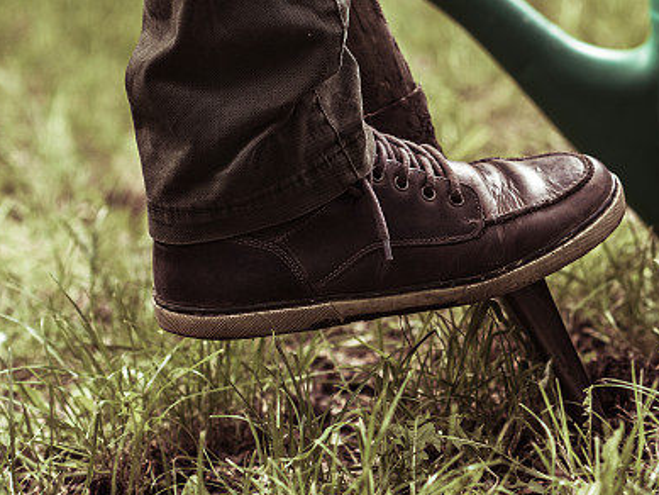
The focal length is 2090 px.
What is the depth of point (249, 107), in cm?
120.0
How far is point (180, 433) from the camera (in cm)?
137.0
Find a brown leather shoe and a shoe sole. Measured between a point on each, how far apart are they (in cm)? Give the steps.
Brown leather shoe: pixel (393, 244), depth ≈ 127.8 cm
Shoe sole: pixel (390, 304), depth ≈ 128.2 cm
Gap in the image plane ≈ 3.7 cm
Depth gap = 128.2 - 127.8 = 0.4 cm
Distance = sqrt(gap in the image plane^2 + depth gap^2) = sqrt(3.7^2 + 0.4^2) = 3.7 cm
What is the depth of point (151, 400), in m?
1.342
